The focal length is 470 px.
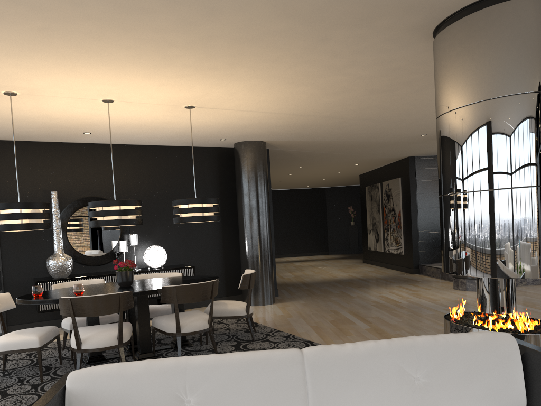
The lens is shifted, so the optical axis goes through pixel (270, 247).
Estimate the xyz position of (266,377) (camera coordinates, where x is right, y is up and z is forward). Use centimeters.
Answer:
(-2, -53, 190)

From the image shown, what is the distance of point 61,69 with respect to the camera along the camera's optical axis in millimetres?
3914

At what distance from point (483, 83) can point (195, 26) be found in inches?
78.3

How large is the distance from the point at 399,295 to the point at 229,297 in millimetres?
2949

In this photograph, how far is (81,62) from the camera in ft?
12.4

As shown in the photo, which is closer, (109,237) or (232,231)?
(109,237)

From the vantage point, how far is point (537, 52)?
2.94 metres

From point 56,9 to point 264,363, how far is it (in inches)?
99.4

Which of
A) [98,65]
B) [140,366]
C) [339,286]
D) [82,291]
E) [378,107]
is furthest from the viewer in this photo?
[339,286]

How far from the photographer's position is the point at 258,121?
630cm

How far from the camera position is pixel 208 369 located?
1896 mm

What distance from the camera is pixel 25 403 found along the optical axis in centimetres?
375

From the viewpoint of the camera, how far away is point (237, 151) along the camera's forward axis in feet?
25.5

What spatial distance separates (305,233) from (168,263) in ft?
38.2

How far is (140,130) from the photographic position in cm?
645

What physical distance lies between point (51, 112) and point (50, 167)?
1.77 m

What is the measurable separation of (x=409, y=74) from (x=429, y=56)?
1.59 ft

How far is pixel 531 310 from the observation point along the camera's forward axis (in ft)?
10.3

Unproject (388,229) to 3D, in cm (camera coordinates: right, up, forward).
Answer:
(309, 49, 1224)

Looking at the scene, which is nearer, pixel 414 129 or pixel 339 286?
pixel 414 129

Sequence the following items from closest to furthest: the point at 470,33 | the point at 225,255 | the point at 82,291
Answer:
the point at 470,33 → the point at 82,291 → the point at 225,255

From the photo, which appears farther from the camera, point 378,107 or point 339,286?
point 339,286

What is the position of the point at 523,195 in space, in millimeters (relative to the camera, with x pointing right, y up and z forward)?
(1626, 333, 2999)
